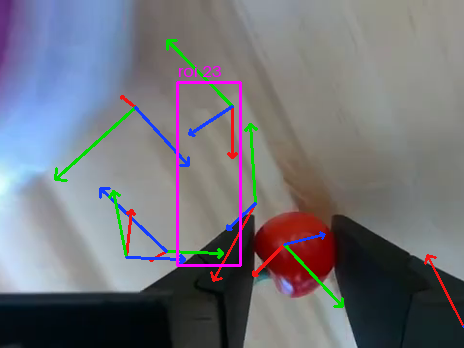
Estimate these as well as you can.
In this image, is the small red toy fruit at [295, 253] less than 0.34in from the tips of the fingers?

No

